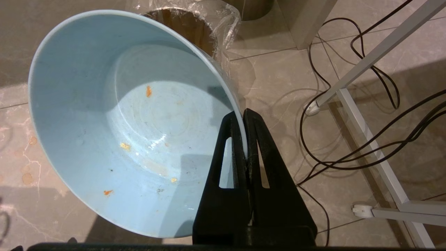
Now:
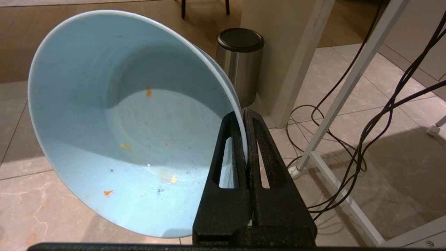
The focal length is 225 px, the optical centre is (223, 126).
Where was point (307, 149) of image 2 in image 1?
[336, 85]
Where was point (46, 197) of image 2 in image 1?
[31, 134]
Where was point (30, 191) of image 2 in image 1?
[12, 128]
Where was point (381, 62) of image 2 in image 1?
out of view
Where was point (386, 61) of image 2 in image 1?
out of view
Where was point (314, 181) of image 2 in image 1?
[334, 119]
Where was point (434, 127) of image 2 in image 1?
out of view
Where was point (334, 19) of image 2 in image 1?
out of view
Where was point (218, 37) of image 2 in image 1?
out of view
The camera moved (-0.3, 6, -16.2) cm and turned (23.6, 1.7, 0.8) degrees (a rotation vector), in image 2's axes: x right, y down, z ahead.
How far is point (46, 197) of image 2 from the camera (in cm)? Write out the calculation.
In image 1: (31, 134)
Lens distortion: small
Corrected for the turn = (31, 134) rotated by (-23.6, -1.7, -0.8) degrees = (-3, 239)
Parallax in x = -3 - 46 = -49 px
Pixels from centre = -3 - 223 = -226 px
Depth = (focal length * move right - pixels from centre * move ahead) / parallax = (225 * (-0.3) - (-226) * (-16.2)) / (-49) = (-67.5 - 3661.2) / (-49) = -3728.7 / (-49) = 76.1 cm
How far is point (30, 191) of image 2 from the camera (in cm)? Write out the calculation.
In image 1: (12, 128)
Lens distortion: small
Corrected for the turn = (12, 128) rotated by (-23.6, -1.7, -0.8) degrees = (-23, 232)
Parallax in x = -23 - 30 = -53 px
Pixels from centre = -23 - 223 = -246 px
Depth = (focal length * move right - pixels from centre * move ahead) / parallax = (225 * (-0.3) - (-246) * (-16.2)) / (-53) = (-67.5 - 3985.2) / (-53) = -4052.7 / (-53) = 76.5 cm
